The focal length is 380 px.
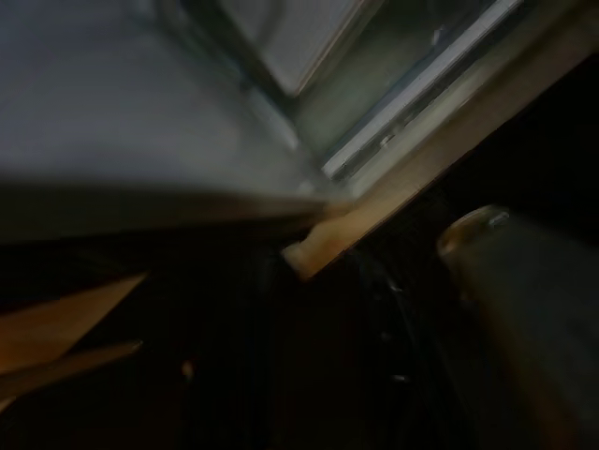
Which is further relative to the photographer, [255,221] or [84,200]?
[255,221]

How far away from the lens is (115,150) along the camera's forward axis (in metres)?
0.081

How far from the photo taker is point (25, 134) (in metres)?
0.067

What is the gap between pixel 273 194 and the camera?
12.1cm

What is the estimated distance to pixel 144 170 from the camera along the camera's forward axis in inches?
3.30

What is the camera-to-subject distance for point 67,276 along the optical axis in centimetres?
7.0

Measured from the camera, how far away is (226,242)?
0.105 m

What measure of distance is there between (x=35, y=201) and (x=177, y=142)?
0.044 m

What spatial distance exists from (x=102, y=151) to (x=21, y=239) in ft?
0.078

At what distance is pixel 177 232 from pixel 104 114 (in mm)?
32

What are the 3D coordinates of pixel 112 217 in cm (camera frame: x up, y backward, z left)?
(0.1, -7.0, 3.5)

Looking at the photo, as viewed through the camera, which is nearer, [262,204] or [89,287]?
[89,287]

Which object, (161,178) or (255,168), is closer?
(161,178)

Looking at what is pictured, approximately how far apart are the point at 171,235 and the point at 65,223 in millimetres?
22

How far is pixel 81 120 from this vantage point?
8.0 centimetres

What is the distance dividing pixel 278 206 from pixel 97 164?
5.3cm

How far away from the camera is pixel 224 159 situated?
0.112 metres

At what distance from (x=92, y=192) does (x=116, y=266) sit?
1.6 centimetres

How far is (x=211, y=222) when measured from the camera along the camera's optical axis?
0.295 ft

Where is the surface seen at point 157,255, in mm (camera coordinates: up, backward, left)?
(-8, -85, 32)

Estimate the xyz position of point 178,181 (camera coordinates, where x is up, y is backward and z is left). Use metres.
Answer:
(0.009, -0.089, 0.029)
